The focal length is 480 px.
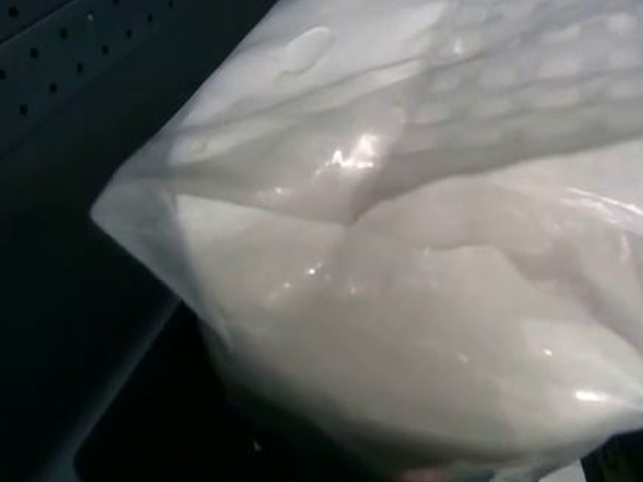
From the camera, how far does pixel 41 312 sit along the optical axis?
0.753 feet

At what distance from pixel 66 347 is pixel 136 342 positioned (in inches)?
1.13

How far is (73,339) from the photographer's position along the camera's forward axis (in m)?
0.22

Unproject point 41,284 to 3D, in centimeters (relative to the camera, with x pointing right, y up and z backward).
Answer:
(-13.1, -2.1, -23.8)

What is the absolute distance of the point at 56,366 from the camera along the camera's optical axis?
0.22 meters

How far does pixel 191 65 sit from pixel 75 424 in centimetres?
23.5

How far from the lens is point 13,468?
0.632 feet

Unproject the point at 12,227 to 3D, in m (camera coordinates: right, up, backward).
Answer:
(-0.154, 0.006, -0.254)

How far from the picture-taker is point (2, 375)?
0.694 ft

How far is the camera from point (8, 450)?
0.20 metres

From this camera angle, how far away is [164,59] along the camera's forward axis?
1.096ft

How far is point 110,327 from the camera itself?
8.98 inches

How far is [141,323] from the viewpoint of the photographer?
0.758 ft

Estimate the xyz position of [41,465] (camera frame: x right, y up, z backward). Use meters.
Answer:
(-0.107, -0.087, -0.194)
